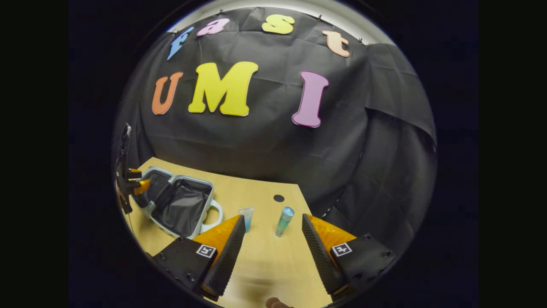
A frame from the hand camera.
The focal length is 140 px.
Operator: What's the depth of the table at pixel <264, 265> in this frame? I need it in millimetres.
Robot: About 328 millimetres
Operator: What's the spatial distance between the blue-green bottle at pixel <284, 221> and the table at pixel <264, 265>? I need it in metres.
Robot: About 0.182 metres
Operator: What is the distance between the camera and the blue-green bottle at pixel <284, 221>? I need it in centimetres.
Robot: About 39.9 centimetres
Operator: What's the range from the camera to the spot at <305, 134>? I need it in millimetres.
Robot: About 726 millimetres
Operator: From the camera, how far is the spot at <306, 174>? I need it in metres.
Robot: About 0.845 metres
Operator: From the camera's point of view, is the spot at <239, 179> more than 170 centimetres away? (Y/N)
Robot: N
